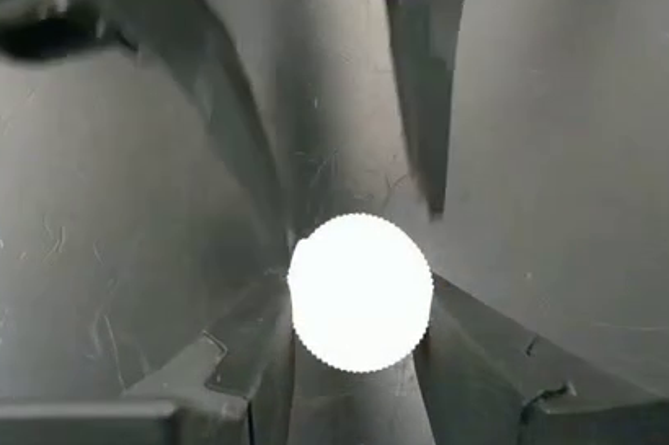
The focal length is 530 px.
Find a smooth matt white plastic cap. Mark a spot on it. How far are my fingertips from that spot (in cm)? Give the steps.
Where the fingertips would meet: at (355, 291), depth ≈ 11.0 cm
Smooth matt white plastic cap: at (361, 292), depth ≈ 9.4 cm
Forward = object depth − fingertip depth = 9.4 − 11.0 = -1.6 cm
Right of the fingertips ≈ 0.0 cm
Down from the fingertips ≈ -0.2 cm
Distance = √(forward² + right² + down²) = √((-1.6)² + 0.0² + (-0.2)²) = 1.6 cm
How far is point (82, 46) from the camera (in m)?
0.174
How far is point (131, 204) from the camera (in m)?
0.261
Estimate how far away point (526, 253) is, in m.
0.238
